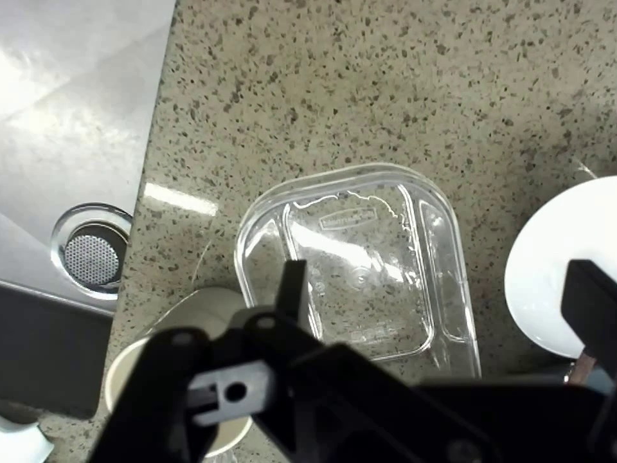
Say the depth of pixel (363,68). I need it in centimeters.

~31.3 centimetres.

The worktop at pixel (334,97) is how far from the camera (centimeters)?

~32.0 centimetres.

Which of these two is further from the camera: pixel (592,307), pixel (491,359)?

Pixel (491,359).

How far apart are pixel (520,281) and the worktop at pixel (334,97) in real space, point to point (centimeters)?

~17.3 centimetres.

Which is the closer of the two, pixel (520,281) or pixel (380,195)?

Pixel (520,281).

Pixel (337,206) — depth (centimeters)?

~34.4 centimetres.

What distance is pixel (483,146) from the camera at (centimeters)?

~32.2 centimetres.

